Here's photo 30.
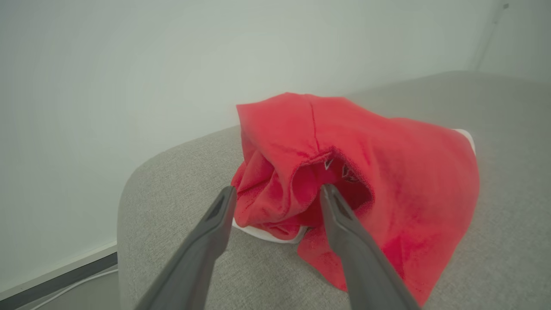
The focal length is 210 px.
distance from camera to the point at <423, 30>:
60.7 cm.
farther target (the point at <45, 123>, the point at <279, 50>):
The point at <279, 50>.
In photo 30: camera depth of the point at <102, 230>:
48.0 cm.
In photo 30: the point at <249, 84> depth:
52.4 cm.
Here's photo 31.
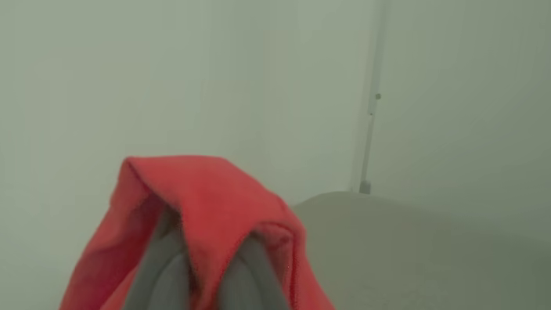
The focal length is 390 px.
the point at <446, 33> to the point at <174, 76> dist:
72.5 cm.
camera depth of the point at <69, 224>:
48.9 cm.
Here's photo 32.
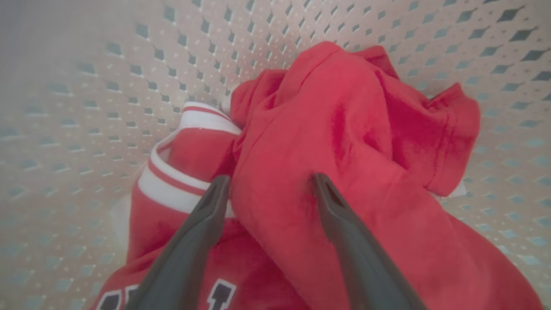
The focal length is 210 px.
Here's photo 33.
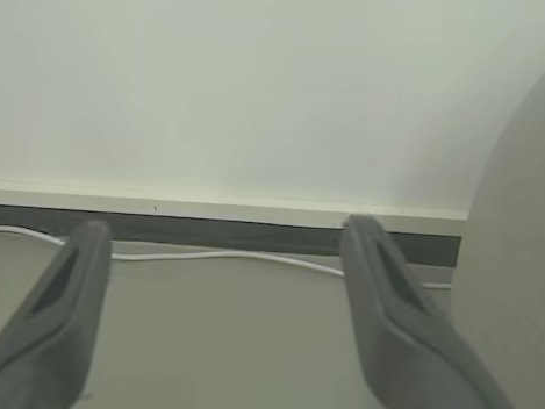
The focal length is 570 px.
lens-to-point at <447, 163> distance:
59.4 cm.
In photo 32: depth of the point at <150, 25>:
9.7 cm.
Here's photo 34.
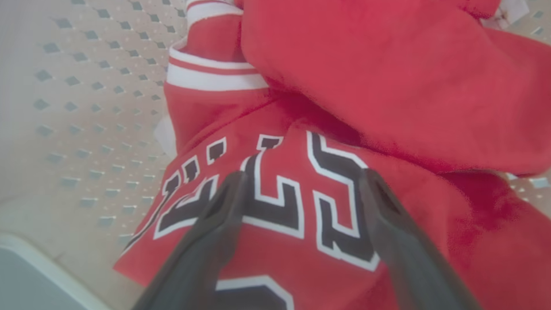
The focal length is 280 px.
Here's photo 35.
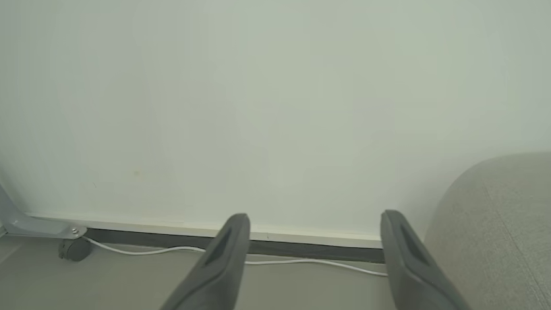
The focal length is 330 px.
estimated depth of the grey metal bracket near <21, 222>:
83.3 cm.
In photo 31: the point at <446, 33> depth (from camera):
100.7 cm.
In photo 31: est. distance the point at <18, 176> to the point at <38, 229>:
7.7 cm.
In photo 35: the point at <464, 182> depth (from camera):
39.4 cm.
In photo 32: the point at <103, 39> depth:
8.8 cm.
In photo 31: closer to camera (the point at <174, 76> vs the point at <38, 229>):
The point at <38, 229>.
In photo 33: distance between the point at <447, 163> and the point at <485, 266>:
22.3 cm.
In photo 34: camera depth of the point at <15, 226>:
13.9 cm.
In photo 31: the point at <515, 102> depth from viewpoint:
97.4 cm.
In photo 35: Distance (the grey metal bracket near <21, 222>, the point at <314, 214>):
71.6 cm.
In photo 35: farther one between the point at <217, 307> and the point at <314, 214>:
The point at <314, 214>.
